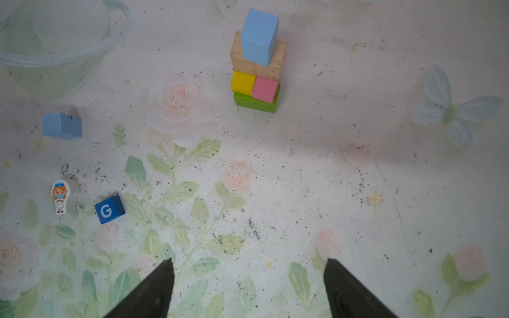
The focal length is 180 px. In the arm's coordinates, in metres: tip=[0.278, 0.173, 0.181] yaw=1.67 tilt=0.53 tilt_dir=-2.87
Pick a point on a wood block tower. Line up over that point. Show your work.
Wood block tower: at (257, 63)
Where the gripper would land: (259, 211)
Offset right in the picture ≈ 0.001 m
Offset up in the picture ≈ 0.165 m
Picture right, in the arm's axes = (cos(yaw), sin(yaw)) = (cos(1.67), sin(1.67)) = (-0.099, 0.995)
Picture up, in the arm's axes = (-sin(yaw), cos(yaw)) = (-0.995, -0.099)
Move = offset right * picture right + offset up * picture up = 0.001 * (-0.099, 0.995) + 0.165 * (-0.995, -0.099) = (-0.164, -0.015) m
New position = tip + move = (0.278, 0.173) + (-0.164, -0.015) = (0.114, 0.158) m
Length of the move = sqrt((-0.164)^2 + (-0.015)^2) = 0.165 m
Lined up before the move (within 0.02 m)? 0.165 >= 0.02, so no
